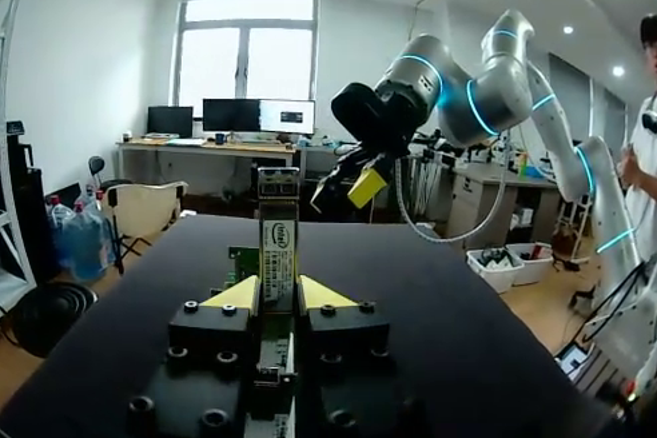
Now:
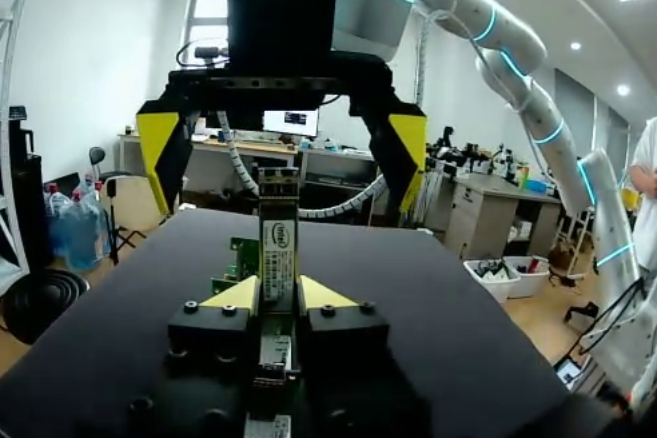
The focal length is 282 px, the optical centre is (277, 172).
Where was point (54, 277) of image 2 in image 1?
[61, 289]
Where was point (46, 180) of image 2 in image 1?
[47, 193]
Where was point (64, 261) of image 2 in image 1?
[70, 272]
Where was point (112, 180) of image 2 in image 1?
[113, 190]
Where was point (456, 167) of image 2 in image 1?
[454, 158]
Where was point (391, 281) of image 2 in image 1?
[391, 277]
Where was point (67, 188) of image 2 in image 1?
[68, 200]
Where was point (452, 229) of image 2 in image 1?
[453, 219]
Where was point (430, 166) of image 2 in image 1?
[428, 157]
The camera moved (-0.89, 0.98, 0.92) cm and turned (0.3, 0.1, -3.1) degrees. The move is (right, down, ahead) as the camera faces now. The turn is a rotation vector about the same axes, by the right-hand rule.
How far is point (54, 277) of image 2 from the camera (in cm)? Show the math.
In image 1: (61, 289)
Lens distortion: too large to triangulate
Depth ≈ 61.3 cm
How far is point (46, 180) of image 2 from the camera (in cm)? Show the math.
In image 1: (47, 193)
Lens distortion: too large to triangulate
Depth ≈ 168.0 cm
